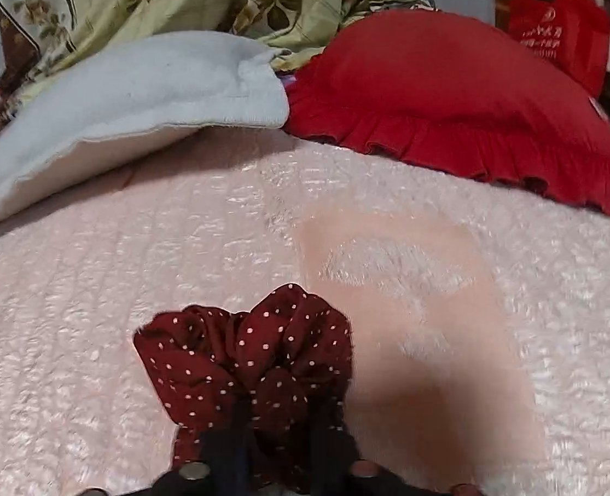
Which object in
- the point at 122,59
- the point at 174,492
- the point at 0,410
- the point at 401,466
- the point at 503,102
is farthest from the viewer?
the point at 122,59

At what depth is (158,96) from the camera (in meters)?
0.21

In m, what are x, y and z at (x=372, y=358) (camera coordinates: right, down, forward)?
(0.029, 0.045, 0.134)

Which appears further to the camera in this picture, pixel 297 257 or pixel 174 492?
pixel 297 257

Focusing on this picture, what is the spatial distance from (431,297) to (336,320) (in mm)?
56

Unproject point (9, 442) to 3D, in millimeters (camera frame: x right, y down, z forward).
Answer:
(-166, 99, 109)

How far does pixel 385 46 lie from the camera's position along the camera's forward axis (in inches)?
10.79

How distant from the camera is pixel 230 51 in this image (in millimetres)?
289

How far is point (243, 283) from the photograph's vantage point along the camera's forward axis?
0.562 ft

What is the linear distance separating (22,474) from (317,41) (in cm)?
85.0

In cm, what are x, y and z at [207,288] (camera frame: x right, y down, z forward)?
(-5.1, 2.0, 17.2)

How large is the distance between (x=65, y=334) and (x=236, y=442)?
0.15 m

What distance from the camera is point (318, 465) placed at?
0.239ft

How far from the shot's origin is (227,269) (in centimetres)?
18.0

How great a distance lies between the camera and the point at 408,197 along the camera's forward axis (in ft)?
0.69

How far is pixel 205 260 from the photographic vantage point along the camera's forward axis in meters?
0.19

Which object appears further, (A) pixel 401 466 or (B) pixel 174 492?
(A) pixel 401 466

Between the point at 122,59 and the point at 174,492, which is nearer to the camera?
the point at 174,492

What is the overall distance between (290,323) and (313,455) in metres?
0.05

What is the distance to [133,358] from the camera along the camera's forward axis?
0.478ft

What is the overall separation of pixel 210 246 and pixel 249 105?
0.10 metres

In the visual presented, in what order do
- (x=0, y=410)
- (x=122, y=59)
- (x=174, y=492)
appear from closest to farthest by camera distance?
(x=174, y=492)
(x=0, y=410)
(x=122, y=59)

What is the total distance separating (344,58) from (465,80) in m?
0.12
